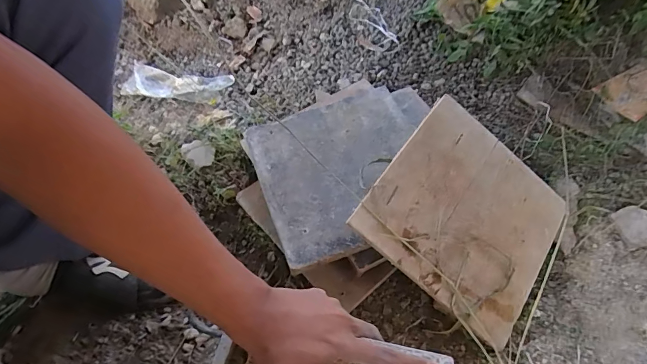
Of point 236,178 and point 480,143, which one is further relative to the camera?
point 236,178

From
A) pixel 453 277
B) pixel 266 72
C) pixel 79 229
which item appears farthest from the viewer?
pixel 266 72

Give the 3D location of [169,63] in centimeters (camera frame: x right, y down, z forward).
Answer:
(-32.7, -25.3, 84.5)

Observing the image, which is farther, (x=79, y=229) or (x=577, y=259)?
(x=577, y=259)

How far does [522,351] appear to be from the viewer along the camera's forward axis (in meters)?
0.466

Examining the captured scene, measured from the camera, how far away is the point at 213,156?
650mm

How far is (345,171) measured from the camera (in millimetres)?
559

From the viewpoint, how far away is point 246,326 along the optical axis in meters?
0.338

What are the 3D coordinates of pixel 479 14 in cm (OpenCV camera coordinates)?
(31.5, -33.7, 78.0)

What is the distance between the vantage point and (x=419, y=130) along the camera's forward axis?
1.706 feet

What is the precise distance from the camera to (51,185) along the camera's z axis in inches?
9.83

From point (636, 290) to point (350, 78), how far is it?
21.78 inches

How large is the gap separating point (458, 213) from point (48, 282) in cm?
54.4

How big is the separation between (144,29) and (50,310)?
0.612 metres

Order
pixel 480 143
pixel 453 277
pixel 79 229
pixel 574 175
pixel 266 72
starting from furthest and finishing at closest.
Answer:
pixel 266 72, pixel 574 175, pixel 480 143, pixel 453 277, pixel 79 229

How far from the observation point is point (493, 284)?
490 mm

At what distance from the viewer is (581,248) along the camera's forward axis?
54.6 centimetres

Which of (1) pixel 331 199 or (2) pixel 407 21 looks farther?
(2) pixel 407 21

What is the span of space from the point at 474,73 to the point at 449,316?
0.462 metres

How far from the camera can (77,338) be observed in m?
0.526

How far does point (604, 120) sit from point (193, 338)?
0.717m

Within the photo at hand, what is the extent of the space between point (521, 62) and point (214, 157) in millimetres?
573

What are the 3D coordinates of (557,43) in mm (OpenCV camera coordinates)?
(421, -249, 688)
